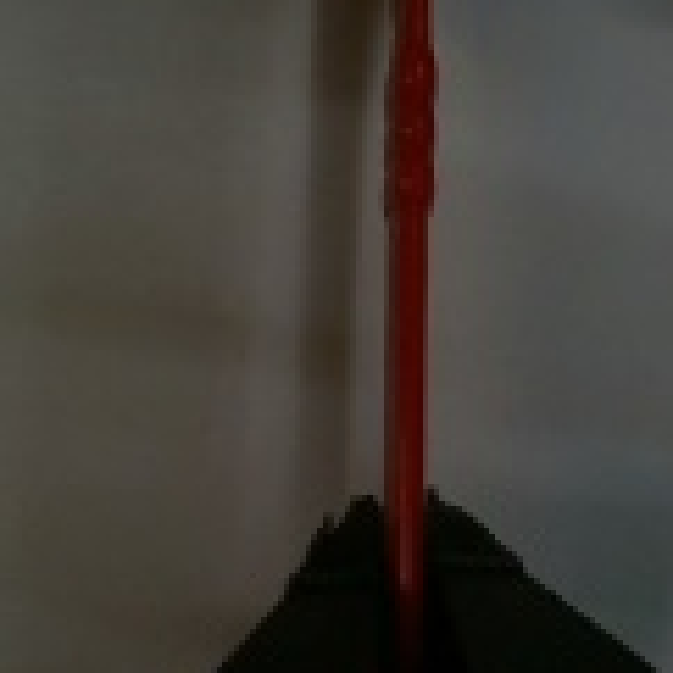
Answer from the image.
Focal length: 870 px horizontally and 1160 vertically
Q: Can you tell how far the surface at (130, 575) is from the camera?
A. 24.7 centimeters B. 16.3 centimeters
A: B
Q: Roughly how far is the surface at (141, 164) from the surface at (609, 475) in the actual scene?
A. 13.9 centimeters B. 9.2 centimeters
A: B
Q: what depth is the surface at (514, 497) at
A. 10.7 centimeters B. 15.2 centimeters
A: B
Q: How far back from the lens is the surface at (342, 464)?
A. 9.0 centimeters B. 15.6 centimeters
A: B
Q: In this picture, how far from the camera is the surface at (80, 520)?
A. 23.4 centimeters B. 16.4 centimeters
A: B
Q: Tell me the distance between the surface at (80, 520) and the surface at (514, 497).
A. 4.0 centimeters B. 8.1 centimeters
A: B
